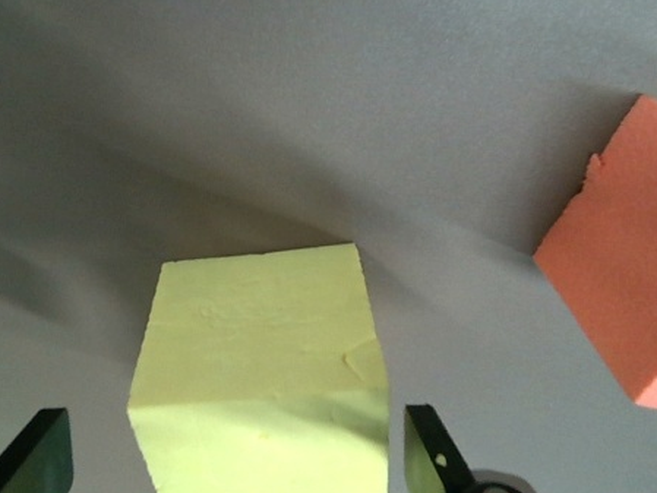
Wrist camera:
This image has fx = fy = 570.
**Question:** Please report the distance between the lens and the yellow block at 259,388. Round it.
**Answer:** 13 centimetres.

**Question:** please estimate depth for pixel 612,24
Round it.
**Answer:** 14 centimetres.

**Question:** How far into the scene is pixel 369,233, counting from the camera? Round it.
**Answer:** 18 centimetres.

